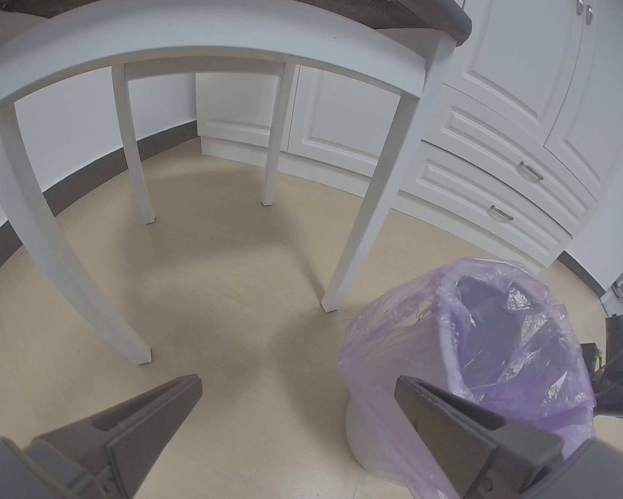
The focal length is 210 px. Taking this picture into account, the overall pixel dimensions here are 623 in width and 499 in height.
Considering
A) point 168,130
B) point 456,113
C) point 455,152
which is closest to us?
point 456,113

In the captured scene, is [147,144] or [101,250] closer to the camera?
[101,250]

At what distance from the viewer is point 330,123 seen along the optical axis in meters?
0.649

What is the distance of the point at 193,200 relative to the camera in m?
0.573

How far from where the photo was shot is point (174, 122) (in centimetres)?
81.9

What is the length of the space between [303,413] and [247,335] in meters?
0.150

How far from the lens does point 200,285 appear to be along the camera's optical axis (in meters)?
0.372

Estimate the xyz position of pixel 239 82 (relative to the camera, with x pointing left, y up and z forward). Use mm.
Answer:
(234, 580, 616)

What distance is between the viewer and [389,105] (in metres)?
0.566

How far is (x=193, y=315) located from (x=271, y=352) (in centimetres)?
15.0

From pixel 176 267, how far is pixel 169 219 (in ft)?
0.609

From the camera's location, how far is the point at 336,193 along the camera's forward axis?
0.770m

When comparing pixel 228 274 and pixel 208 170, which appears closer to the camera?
pixel 228 274

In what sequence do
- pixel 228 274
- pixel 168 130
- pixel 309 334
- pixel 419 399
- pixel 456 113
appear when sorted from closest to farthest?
pixel 419 399, pixel 309 334, pixel 228 274, pixel 456 113, pixel 168 130

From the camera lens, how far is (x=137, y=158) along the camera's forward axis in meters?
0.363

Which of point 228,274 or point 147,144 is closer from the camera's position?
point 228,274

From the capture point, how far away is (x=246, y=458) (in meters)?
0.188

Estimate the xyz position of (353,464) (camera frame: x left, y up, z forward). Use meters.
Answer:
(-0.065, -0.290, 0.205)

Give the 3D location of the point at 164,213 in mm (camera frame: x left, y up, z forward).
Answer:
(396, 106, 505)

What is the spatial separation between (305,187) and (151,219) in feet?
1.642

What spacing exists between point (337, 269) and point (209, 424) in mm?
293

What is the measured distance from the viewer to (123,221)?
45.4 cm

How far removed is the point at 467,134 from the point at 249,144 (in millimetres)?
737
